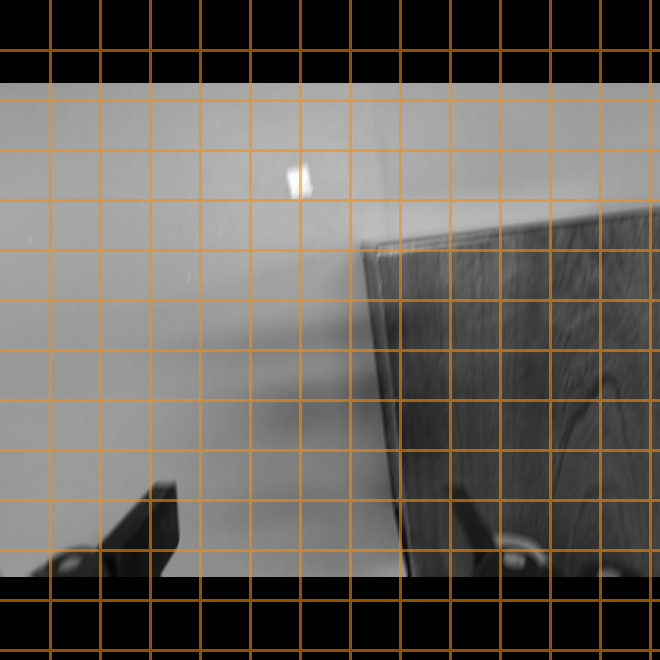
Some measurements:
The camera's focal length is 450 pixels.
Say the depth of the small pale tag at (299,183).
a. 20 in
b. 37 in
a
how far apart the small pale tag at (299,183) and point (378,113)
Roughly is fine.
4 in
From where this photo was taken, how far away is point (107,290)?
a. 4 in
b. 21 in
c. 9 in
b
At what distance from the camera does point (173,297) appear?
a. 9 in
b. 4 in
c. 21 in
c
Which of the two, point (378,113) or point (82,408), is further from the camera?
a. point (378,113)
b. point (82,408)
b
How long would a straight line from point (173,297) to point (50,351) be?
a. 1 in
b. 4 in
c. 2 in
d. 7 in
d
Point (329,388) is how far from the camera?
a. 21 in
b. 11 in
a
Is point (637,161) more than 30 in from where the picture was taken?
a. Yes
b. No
b
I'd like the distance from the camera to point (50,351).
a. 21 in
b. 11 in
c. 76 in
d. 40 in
a
